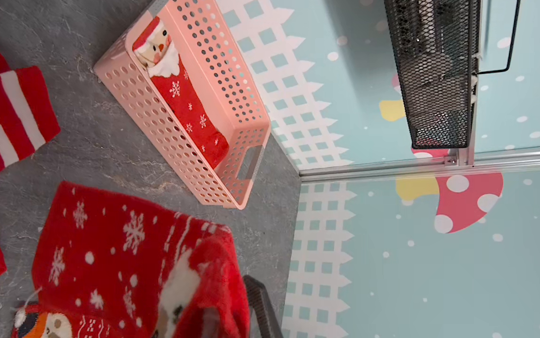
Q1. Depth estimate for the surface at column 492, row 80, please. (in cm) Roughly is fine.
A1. 67 cm.

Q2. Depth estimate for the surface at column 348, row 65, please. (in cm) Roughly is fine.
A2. 70 cm.

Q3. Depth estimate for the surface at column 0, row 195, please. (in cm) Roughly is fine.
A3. 28 cm.

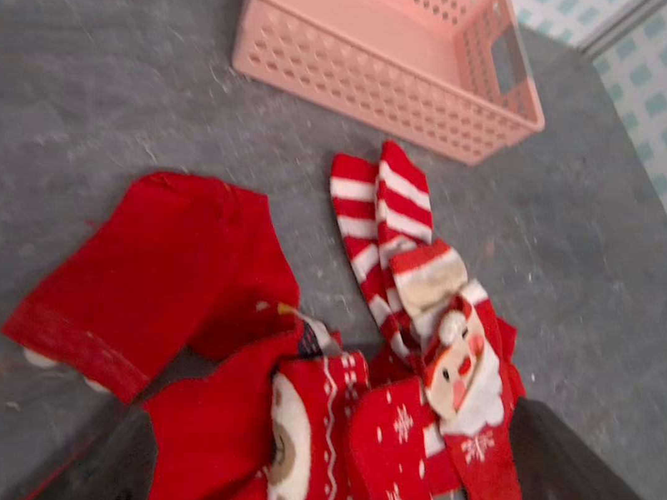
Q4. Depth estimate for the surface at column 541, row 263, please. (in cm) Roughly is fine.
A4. 45 cm.

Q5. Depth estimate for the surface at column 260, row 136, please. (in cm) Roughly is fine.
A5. 33 cm.

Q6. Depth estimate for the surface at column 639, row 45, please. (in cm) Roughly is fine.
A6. 72 cm.

